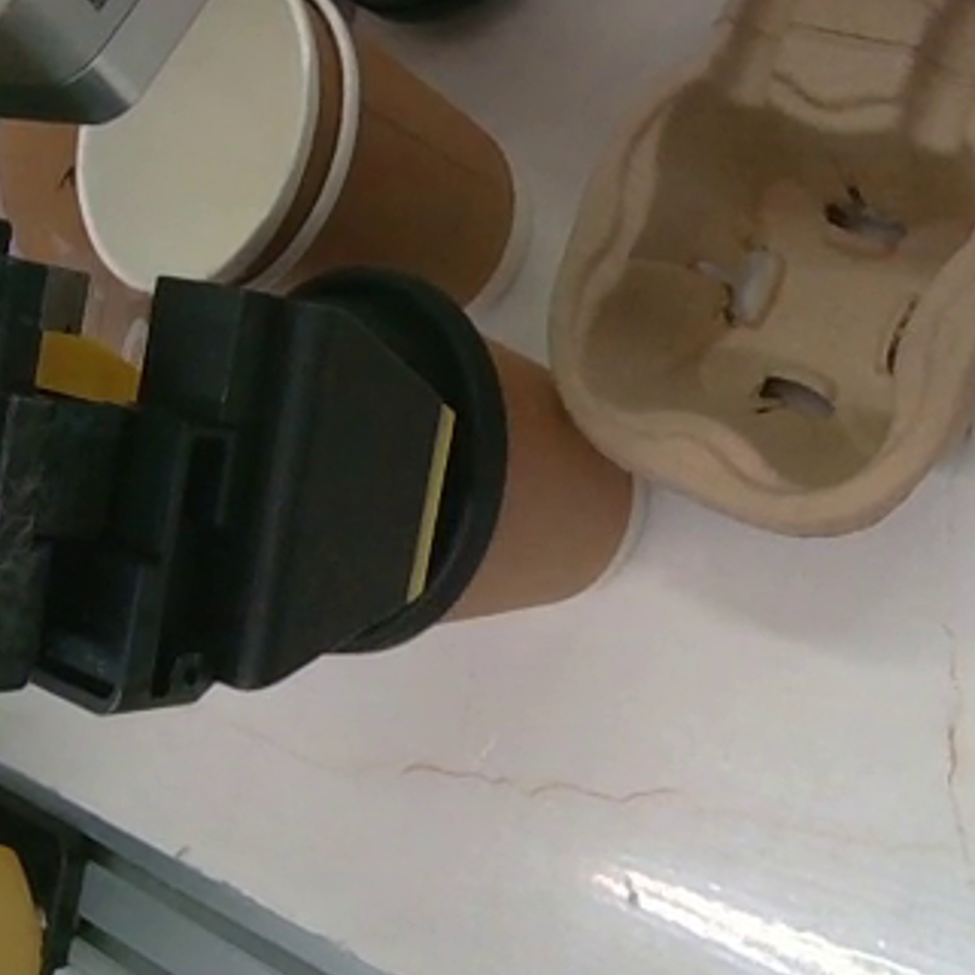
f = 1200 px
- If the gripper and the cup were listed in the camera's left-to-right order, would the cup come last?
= no
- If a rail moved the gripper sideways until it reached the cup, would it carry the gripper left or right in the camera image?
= left
